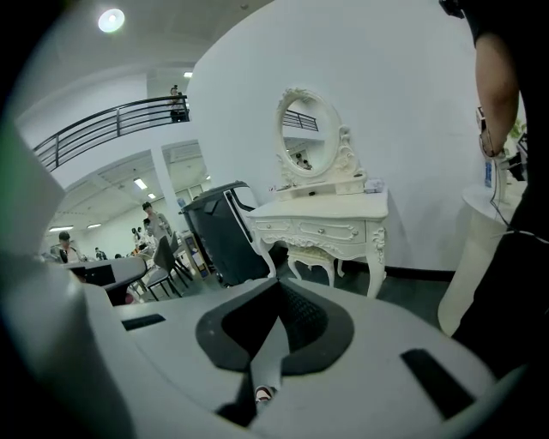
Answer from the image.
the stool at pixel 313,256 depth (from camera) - 33.2 inches
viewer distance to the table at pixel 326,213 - 22.6 inches
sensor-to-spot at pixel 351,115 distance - 23.8 inches
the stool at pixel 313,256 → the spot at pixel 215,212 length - 34.3 inches
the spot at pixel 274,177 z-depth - 48.3 inches
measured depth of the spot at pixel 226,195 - 44.7 inches
